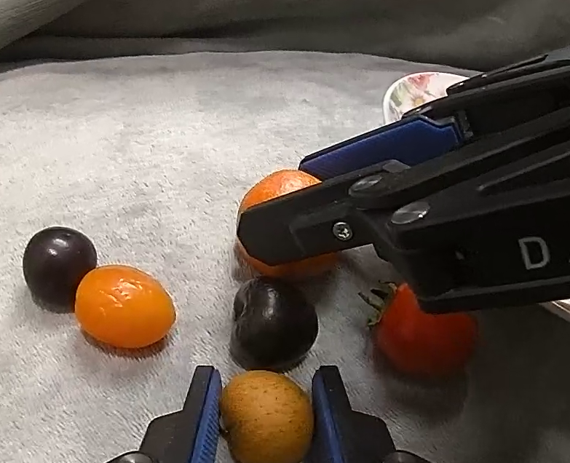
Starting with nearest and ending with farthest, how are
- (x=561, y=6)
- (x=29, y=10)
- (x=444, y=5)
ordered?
1. (x=29, y=10)
2. (x=444, y=5)
3. (x=561, y=6)

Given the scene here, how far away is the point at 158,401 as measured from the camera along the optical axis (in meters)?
0.114

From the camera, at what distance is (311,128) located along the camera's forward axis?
0.217 meters

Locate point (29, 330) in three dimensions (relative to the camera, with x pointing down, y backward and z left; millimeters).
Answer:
(29, -117, 77)

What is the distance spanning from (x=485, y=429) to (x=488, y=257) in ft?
0.325

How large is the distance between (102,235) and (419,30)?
279mm

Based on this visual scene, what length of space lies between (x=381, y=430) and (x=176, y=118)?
16.3cm

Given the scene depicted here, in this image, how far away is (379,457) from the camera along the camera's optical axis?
80 mm

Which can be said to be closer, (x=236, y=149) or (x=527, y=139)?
(x=527, y=139)

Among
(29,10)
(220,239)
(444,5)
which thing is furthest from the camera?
(444,5)

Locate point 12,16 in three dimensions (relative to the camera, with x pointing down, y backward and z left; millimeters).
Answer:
(-111, -176, 134)

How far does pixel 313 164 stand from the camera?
0.159 m

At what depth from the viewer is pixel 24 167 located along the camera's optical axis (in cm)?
15.9

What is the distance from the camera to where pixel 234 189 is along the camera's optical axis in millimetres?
177

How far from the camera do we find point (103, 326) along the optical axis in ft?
0.366

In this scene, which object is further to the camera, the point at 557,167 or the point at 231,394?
the point at 231,394

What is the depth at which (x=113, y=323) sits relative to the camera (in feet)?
0.366

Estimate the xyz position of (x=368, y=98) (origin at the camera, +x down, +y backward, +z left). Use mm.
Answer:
(-78, -252, -49)

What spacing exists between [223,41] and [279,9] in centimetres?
4.0

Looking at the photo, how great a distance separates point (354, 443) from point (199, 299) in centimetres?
7.3

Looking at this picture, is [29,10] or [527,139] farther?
[29,10]

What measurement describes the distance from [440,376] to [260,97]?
0.532 ft

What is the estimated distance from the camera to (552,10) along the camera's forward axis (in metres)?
0.323
